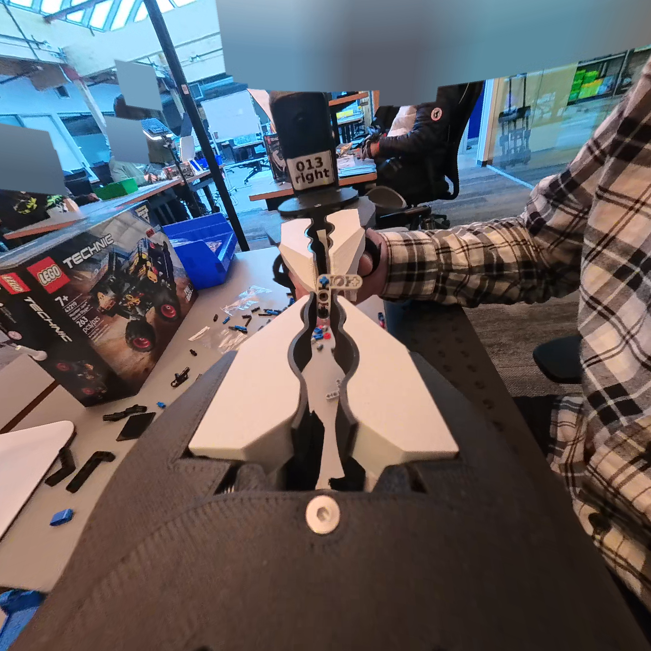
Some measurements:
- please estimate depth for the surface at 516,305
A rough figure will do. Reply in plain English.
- The camera is 5 feet from the surface at 516,305.
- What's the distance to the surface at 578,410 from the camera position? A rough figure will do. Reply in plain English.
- Roughly 1 foot from the viewpoint.
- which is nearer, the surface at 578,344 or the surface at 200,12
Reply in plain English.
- The surface at 578,344 is in front.
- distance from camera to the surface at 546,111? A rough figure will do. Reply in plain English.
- About 11 feet from the camera.
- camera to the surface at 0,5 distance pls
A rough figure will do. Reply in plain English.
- Close to 13 feet.
